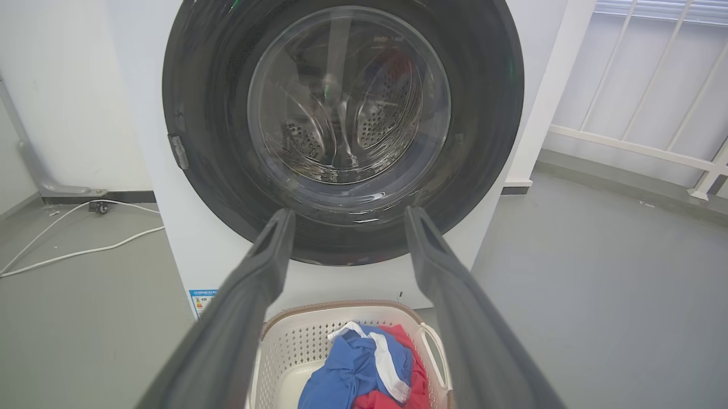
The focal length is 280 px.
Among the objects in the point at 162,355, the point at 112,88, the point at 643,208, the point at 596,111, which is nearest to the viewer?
the point at 162,355

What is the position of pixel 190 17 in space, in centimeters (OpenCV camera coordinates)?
(-19.4, -20.5, 30.8)

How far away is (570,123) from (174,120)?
2.06 meters

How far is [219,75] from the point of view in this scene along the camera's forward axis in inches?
13.90

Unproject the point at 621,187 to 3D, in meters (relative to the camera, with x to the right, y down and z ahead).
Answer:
(1.411, -0.052, 1.456)

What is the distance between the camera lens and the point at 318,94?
0.43 m

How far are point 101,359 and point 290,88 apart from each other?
0.68 metres

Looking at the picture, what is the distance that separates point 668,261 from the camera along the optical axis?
95.3 cm

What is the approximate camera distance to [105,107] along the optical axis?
0.87m

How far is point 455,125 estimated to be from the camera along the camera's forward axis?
42.5cm

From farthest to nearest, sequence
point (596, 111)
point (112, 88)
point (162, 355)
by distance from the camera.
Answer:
point (596, 111) → point (112, 88) → point (162, 355)

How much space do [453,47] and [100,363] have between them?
0.87 metres

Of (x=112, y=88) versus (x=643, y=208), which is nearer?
(x=112, y=88)

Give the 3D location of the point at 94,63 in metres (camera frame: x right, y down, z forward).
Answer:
(-0.806, -0.404, 0.798)

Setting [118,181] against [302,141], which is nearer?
[302,141]

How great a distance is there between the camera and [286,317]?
0.51 meters

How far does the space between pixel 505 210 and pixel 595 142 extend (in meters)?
0.98

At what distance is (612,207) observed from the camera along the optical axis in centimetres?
128.0

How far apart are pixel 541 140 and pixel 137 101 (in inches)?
55.69

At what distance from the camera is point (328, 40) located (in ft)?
1.26

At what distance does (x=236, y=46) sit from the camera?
1.131ft

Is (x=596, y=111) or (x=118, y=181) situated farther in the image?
(x=596, y=111)

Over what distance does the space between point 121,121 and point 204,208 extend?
747mm
